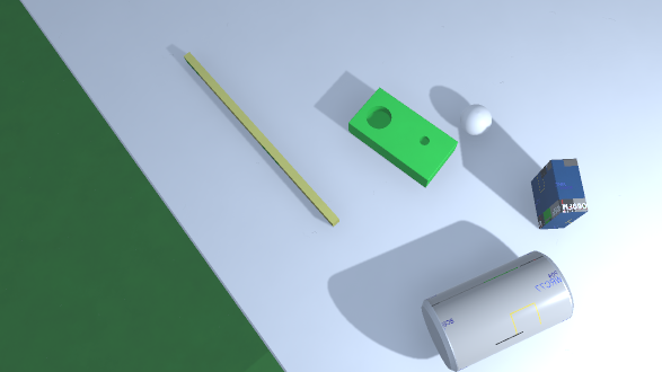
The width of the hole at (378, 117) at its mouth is 2.7cm.
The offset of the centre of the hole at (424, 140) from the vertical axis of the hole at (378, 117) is 5.4cm.
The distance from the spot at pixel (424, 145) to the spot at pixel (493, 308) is 17.7cm.
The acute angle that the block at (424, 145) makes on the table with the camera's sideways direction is 39°.
